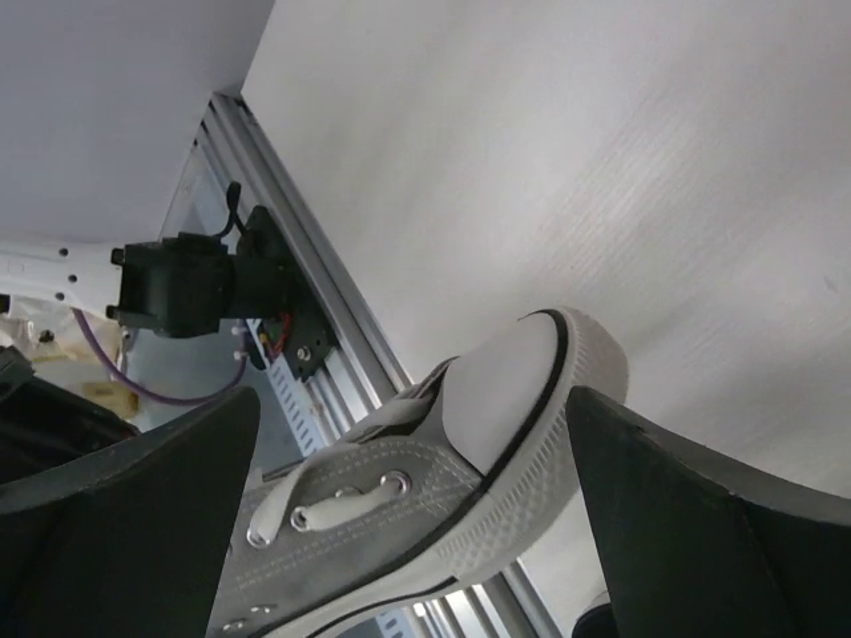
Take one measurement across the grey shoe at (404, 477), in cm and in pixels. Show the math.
Actual size ≈ 6.5 cm
Edge pixels: (366, 418), (474, 583)
Size in pixels = sqrt((474 - 366)^2 + (583 - 418)^2) = 197 px
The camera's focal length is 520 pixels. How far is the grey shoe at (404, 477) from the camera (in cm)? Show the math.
Depth = focal length * actual size / size in pixels = 520 * 6.5 / 197 = 17.2 cm
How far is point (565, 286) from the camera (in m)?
0.314
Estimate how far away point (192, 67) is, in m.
0.613
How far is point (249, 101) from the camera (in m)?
0.595
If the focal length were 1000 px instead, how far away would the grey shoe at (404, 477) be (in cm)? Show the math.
Depth = focal length * actual size / size in pixels = 1000 * 6.5 / 197 = 33.0 cm
